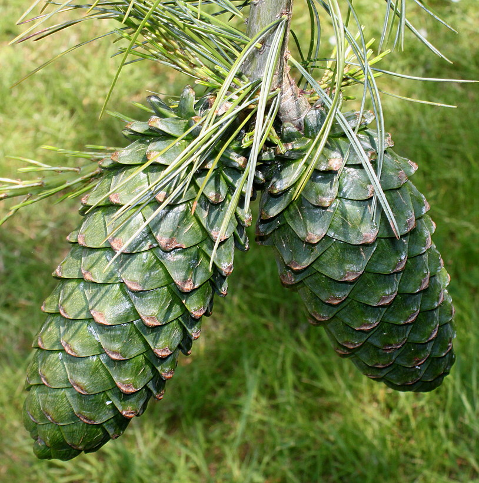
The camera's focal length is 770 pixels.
the green pine cone at column 130, row 294 depth value (centimetres) ... 30
longest side of the green pine cone at column 130, row 294 (centimetres) ... 15
